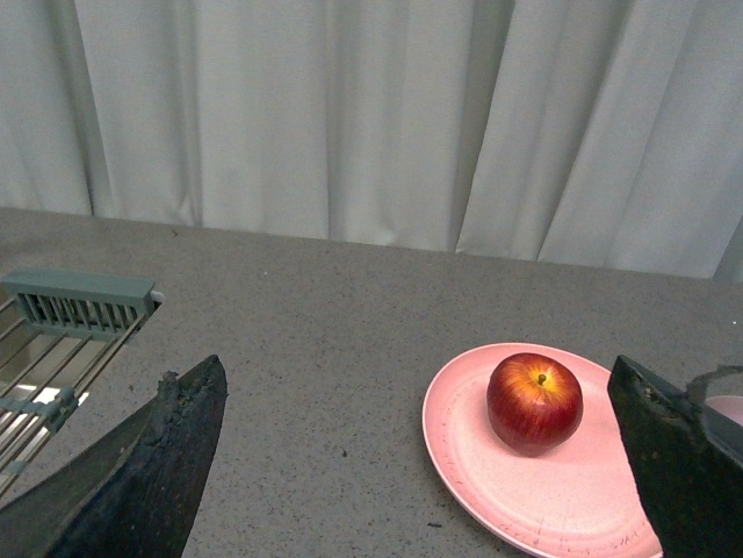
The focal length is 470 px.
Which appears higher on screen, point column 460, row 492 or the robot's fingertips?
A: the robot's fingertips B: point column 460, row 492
A
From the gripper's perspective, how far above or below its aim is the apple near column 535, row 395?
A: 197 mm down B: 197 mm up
A
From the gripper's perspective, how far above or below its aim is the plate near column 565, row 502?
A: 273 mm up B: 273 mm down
B
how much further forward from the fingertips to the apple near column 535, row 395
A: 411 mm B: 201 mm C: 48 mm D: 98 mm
B
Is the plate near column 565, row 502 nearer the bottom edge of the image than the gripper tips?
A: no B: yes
B
